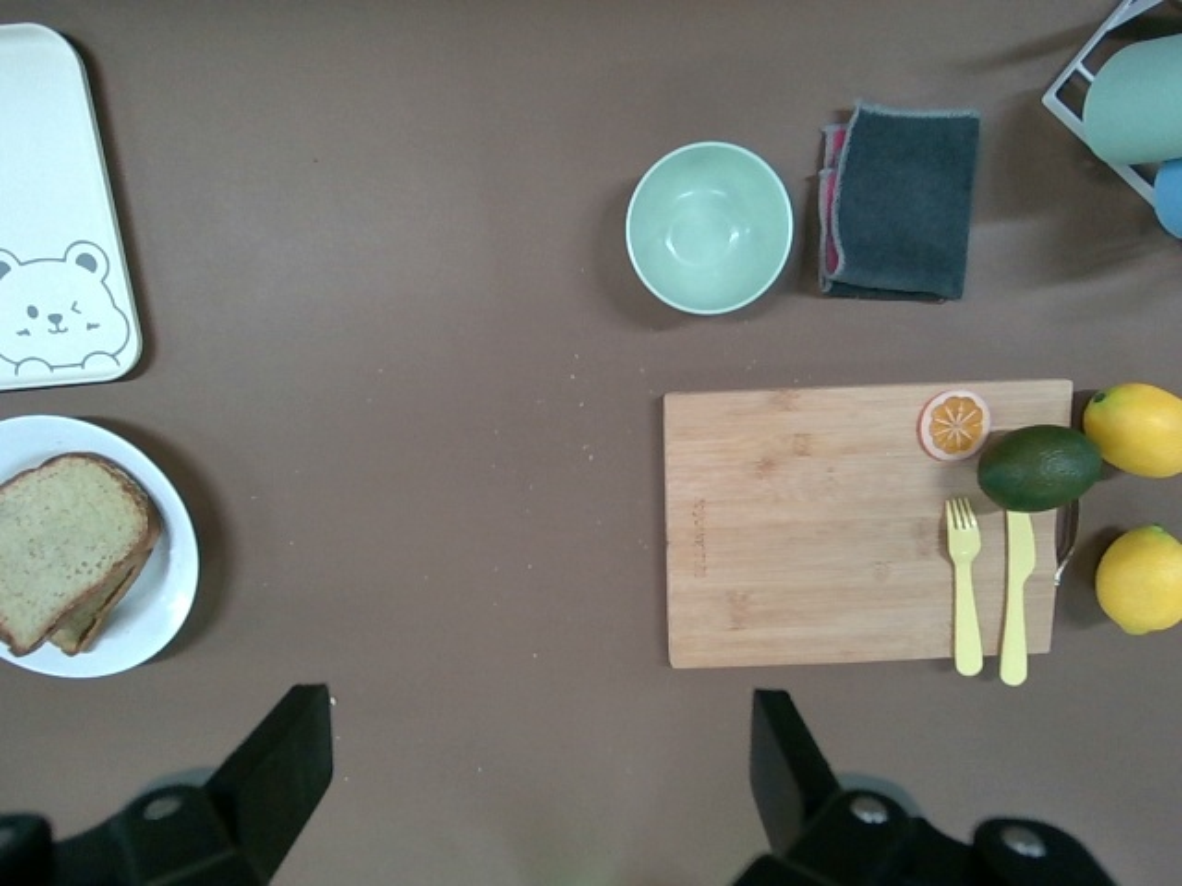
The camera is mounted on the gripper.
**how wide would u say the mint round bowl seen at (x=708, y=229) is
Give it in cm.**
Probably around 11.9cm.

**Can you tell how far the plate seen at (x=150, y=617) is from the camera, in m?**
0.604m from the camera.

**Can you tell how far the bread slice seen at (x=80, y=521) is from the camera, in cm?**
It's 56.4cm away.

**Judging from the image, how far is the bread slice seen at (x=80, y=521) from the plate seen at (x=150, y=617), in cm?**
Around 10.0cm, point to point.

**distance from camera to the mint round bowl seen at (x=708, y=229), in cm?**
Somewhere near 54.6cm.

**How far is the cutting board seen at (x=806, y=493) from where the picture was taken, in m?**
Somewhere near 0.588m.

